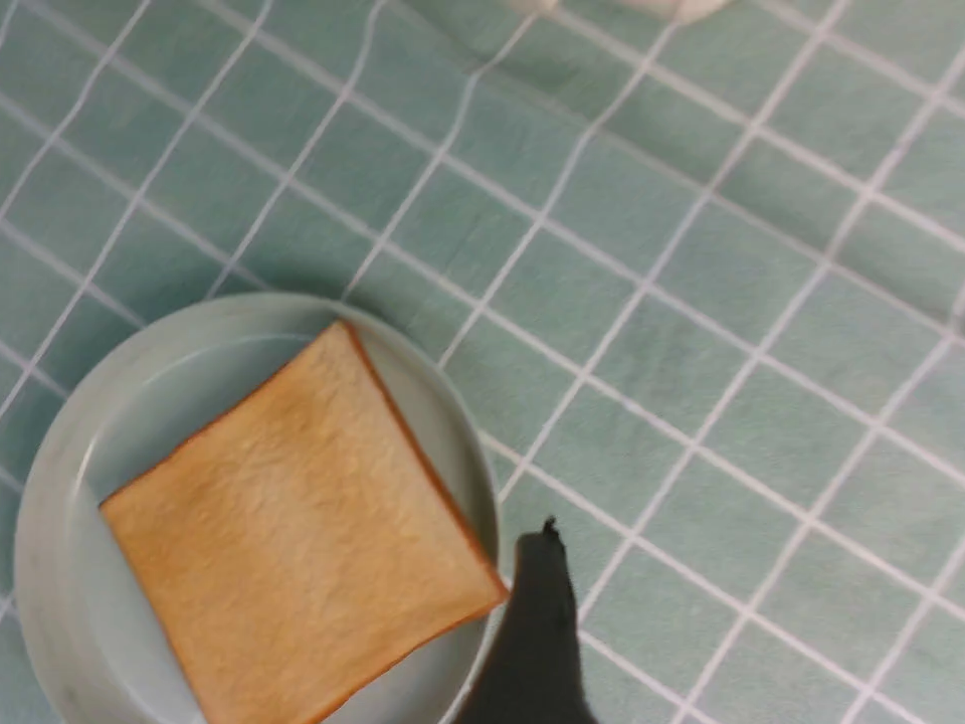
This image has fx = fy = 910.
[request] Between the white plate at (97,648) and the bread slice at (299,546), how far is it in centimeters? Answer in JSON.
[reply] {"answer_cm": 10.5}
